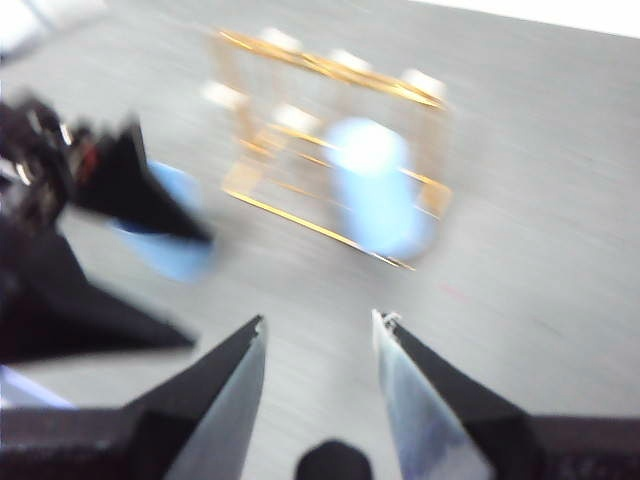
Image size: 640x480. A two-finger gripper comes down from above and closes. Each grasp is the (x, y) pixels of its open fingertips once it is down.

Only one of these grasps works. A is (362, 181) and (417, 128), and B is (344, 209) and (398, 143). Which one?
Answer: B

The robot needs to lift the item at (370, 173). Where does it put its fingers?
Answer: [[323, 169], [414, 173]]

